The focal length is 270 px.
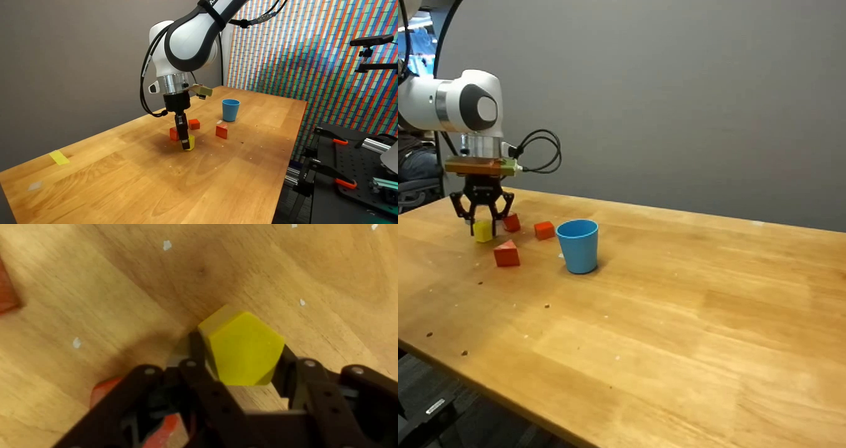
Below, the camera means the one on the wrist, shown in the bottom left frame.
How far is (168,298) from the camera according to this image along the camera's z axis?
0.548 ft

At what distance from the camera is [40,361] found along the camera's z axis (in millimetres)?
158

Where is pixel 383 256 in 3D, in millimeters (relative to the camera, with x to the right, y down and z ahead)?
(128, -56, 194)

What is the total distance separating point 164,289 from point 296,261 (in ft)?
0.291

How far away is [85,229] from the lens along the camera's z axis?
0.149 meters

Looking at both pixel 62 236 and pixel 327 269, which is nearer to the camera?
pixel 62 236

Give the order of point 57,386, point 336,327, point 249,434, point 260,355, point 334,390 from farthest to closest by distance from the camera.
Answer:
point 336,327, point 57,386, point 260,355, point 334,390, point 249,434

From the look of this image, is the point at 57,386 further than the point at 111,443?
Yes

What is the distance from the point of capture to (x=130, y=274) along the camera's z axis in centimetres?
15.9

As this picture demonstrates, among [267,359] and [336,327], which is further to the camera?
[336,327]

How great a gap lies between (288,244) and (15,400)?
0.195m

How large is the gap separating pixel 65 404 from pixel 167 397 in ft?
0.286

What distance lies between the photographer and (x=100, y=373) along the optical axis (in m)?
0.168

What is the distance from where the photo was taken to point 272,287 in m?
0.181

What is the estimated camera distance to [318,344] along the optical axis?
7.77 inches

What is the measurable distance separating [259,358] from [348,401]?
4.2 centimetres

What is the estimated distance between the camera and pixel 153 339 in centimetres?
17.0

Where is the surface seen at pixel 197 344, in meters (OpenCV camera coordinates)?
(-0.001, 0.004, 0.149)

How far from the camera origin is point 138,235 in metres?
0.155

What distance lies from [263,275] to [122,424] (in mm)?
130

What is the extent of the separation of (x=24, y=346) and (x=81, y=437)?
4.02 inches

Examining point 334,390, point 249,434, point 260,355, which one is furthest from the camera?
point 260,355

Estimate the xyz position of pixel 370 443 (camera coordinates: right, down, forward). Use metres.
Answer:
(0.046, 0.029, 0.076)
